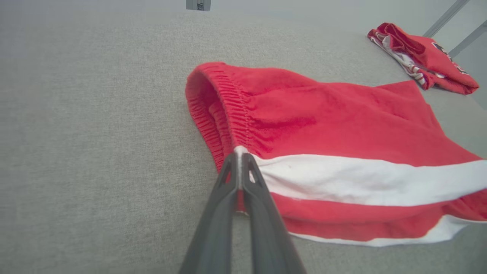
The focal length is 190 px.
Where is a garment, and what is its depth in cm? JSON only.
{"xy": [342, 125], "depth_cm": 15.7}
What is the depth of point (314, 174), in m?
0.12
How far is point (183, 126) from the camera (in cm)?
16.3
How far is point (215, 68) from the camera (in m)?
0.13
